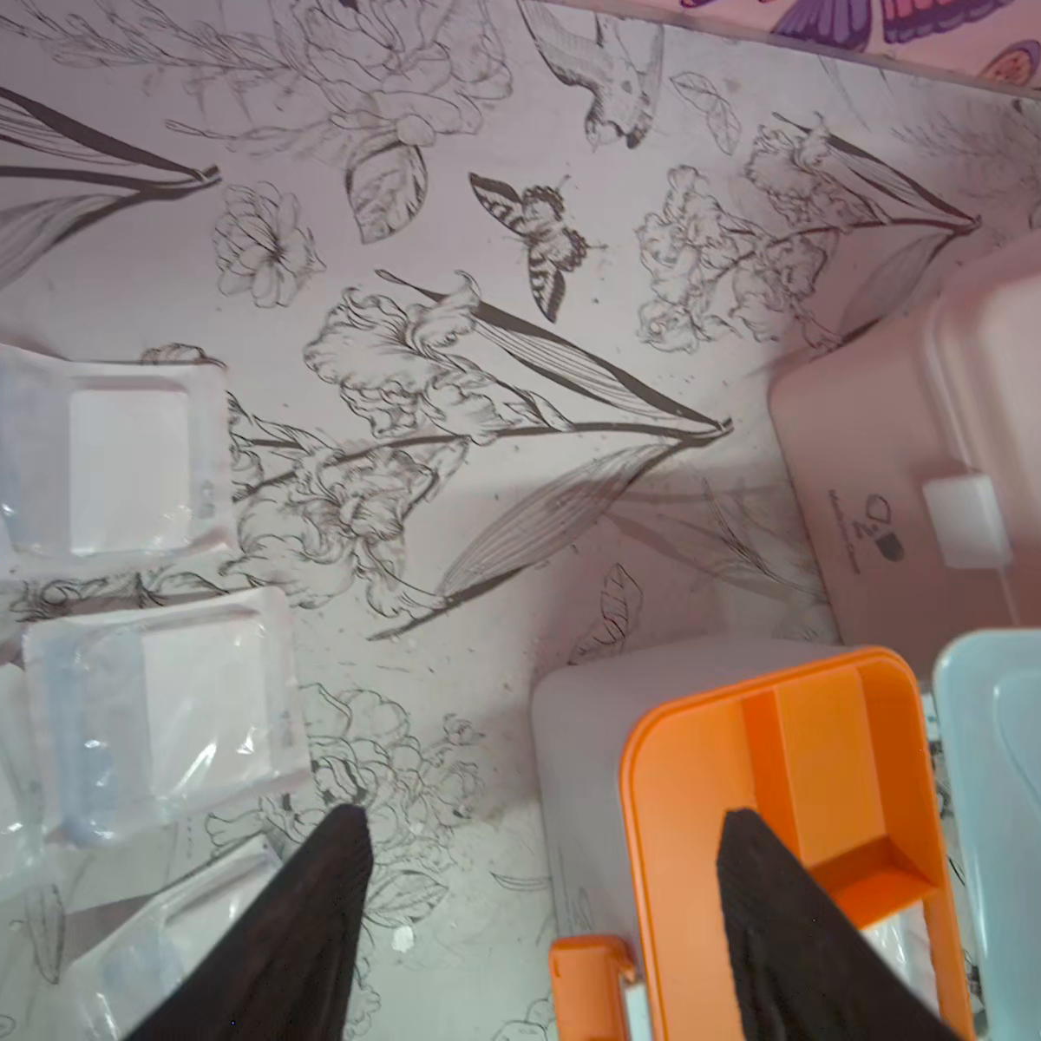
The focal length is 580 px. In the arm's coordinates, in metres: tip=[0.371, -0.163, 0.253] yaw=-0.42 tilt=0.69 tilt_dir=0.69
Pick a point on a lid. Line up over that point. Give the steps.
Lid: pixel (804, 746)
Going straight down, the gripper lands at: (396, 673)
Gap right in the image: about 0.176 m
Gap up in the image: about -0.028 m
Image right, in the arm's axes = (cos(yaw), sin(yaw)) = (cos(-0.42), sin(-0.42)) = (0.913, -0.408)
Image up, in the arm's axes = (-sin(yaw), cos(yaw)) = (0.408, 0.913)
Move = gap right * image right + gap up * image up = 0.176 * (0.913, -0.408) + (-0.028) * (0.408, 0.913) = (0.149, -0.097) m
Target = tip + move = (0.371, -0.163) + (0.149, -0.097) = (0.520, -0.260) m
Length of the move = sqrt(0.149^2 + (-0.097)^2) = 0.178 m
Lined up to begin with (within 0.02 m)? 0.178 >= 0.02, so no
